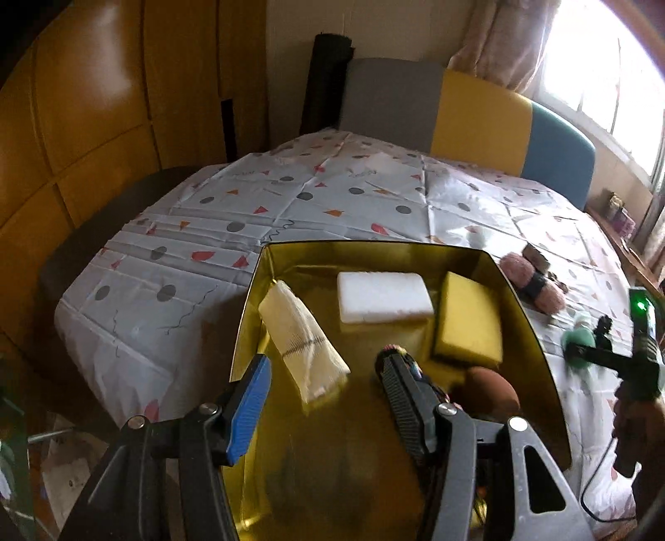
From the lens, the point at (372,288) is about 263 mm away.
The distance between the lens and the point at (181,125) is 696 mm.
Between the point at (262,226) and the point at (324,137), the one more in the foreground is the point at (262,226).
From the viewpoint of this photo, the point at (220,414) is 72 mm away.
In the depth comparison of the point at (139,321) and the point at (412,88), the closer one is the point at (139,321).
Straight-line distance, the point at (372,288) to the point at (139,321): 285 mm.
